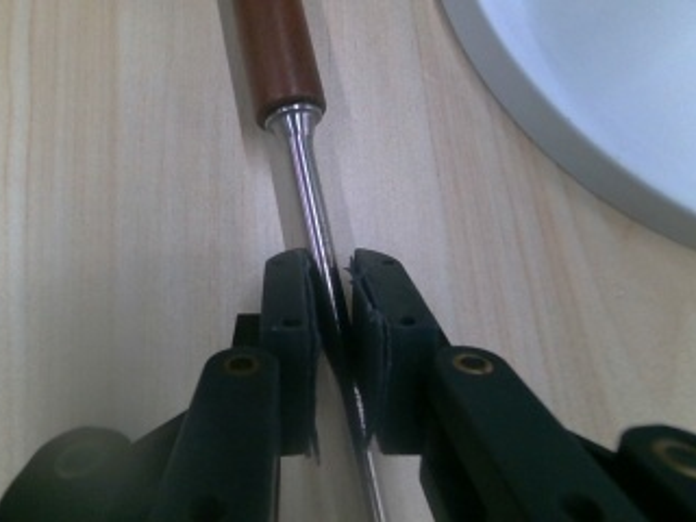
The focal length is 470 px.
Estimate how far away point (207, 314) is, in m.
0.110
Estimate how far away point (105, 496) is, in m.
0.052
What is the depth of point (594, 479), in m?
0.049
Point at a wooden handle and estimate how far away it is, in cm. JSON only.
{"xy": [281, 66], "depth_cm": 9.4}
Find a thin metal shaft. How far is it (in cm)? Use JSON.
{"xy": [294, 120], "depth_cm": 9.5}
